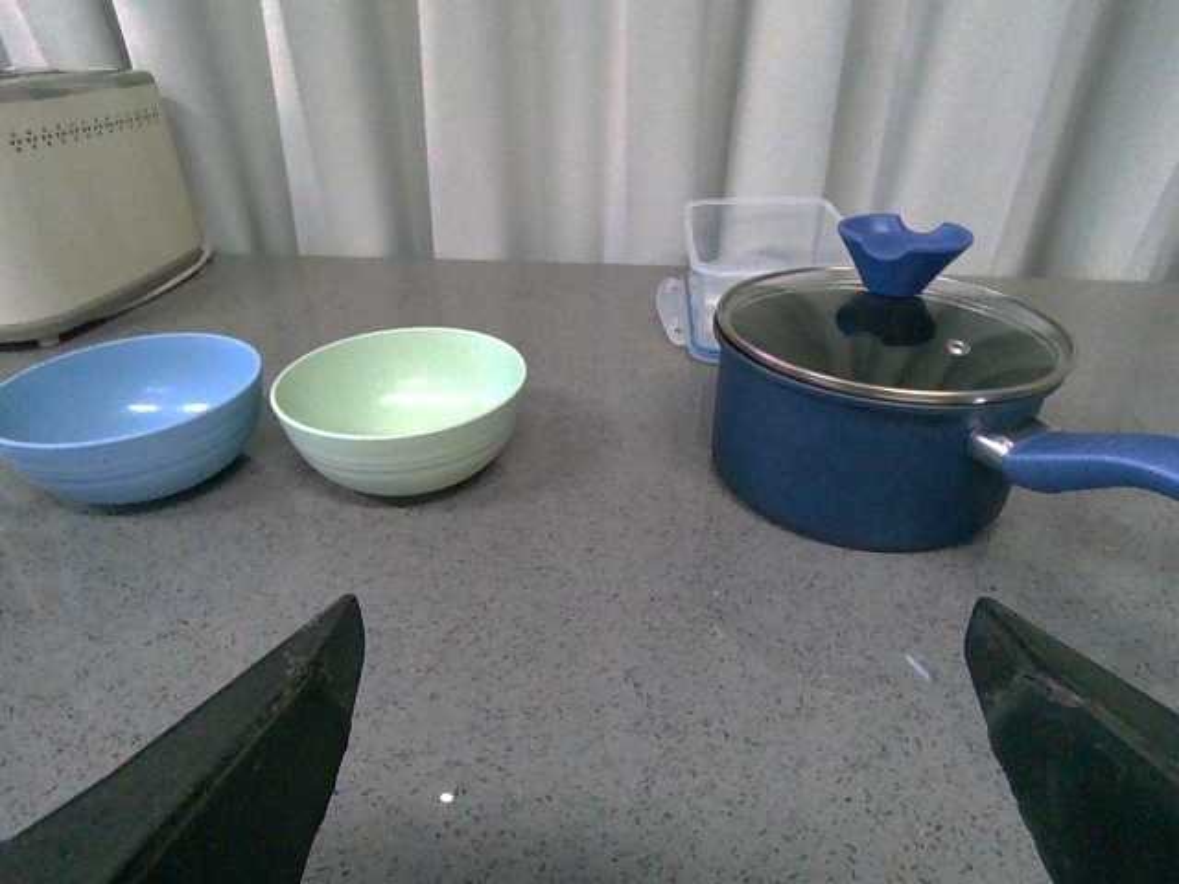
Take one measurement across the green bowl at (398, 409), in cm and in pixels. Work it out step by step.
Real span: about 12.1 cm
Opposite edges: (275, 411), (516, 411)
Span in the image = 516 - 275 = 241 px
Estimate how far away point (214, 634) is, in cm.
30.8
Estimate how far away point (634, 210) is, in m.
0.728
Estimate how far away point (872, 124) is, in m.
0.689
